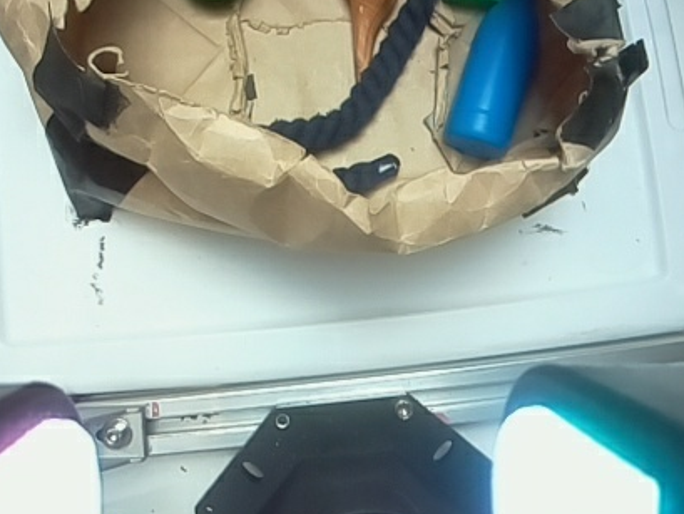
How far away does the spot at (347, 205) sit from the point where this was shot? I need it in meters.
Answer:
approx. 0.189 m
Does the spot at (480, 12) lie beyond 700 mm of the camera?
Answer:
nope
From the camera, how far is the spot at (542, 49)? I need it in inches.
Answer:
approx. 11.0 in
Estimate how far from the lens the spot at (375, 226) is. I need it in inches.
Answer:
approx. 7.7 in
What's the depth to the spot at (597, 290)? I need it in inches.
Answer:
approx. 11.8 in
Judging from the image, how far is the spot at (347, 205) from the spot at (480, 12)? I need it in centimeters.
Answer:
approx. 17.4 cm
